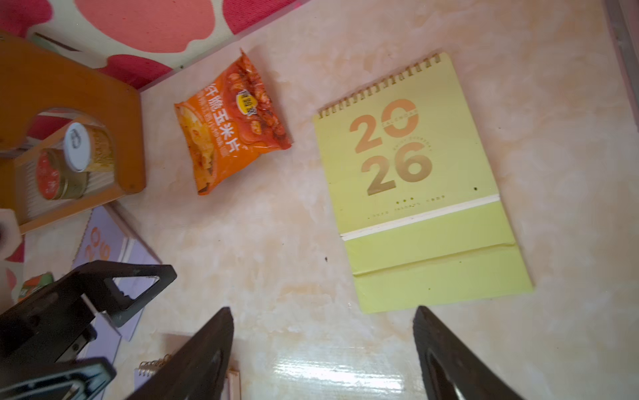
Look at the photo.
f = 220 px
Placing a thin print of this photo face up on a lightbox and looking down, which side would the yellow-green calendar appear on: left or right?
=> right
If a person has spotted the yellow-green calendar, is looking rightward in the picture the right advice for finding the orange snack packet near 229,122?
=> no
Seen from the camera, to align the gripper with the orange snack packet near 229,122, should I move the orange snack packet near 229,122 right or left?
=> right
